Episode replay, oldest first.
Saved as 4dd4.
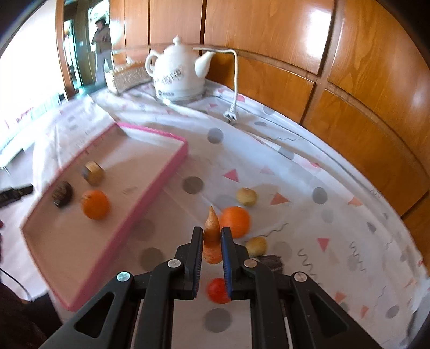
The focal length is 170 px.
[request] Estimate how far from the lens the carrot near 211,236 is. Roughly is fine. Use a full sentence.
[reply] The picture puts the carrot near 211,236 at a depth of 11 centimetres.
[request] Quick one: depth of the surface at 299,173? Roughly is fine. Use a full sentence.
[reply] The camera is separated from the surface at 299,173 by 26 centimetres.
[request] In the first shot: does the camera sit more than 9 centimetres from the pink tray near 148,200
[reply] yes
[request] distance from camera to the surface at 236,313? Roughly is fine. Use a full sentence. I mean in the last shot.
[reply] The distance between the lens and the surface at 236,313 is 14 centimetres.
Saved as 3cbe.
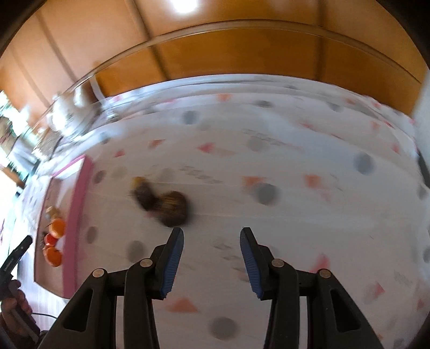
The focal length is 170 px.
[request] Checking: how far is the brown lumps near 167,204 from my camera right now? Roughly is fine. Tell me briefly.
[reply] The brown lumps near 167,204 sit 19 centimetres from the camera.
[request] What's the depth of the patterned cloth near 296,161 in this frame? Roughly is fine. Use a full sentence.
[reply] Looking through the camera, the patterned cloth near 296,161 is about 21 centimetres away.
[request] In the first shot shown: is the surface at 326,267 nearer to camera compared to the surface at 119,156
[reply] yes
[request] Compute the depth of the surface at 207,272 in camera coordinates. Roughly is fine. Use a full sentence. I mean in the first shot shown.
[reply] The estimated depth of the surface at 207,272 from the camera is 17 centimetres.
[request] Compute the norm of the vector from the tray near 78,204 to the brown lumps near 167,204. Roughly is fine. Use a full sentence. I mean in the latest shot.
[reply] A straight line from the tray near 78,204 to the brown lumps near 167,204 would be 21 centimetres long.
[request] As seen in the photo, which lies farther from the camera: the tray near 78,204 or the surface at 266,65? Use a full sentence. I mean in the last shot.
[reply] Between the tray near 78,204 and the surface at 266,65, the greater distance from the camera belongs to the surface at 266,65.
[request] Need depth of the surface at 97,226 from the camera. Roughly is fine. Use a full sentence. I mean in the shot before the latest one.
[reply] From the lens, the surface at 97,226 is about 18 centimetres away.
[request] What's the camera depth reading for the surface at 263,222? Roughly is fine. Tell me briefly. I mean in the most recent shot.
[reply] The surface at 263,222 is at a depth of 18 centimetres.
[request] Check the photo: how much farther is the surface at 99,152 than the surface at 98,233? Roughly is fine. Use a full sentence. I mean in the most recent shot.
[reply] From the viewpoint, the surface at 99,152 is farther than the surface at 98,233 by approximately 10 centimetres.
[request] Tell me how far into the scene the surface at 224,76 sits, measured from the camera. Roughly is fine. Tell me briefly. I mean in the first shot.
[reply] The depth of the surface at 224,76 is 41 centimetres.
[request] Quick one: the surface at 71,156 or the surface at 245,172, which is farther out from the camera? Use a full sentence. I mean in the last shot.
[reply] Of the surface at 245,172 and the surface at 71,156, the one farther from the camera is the surface at 71,156.
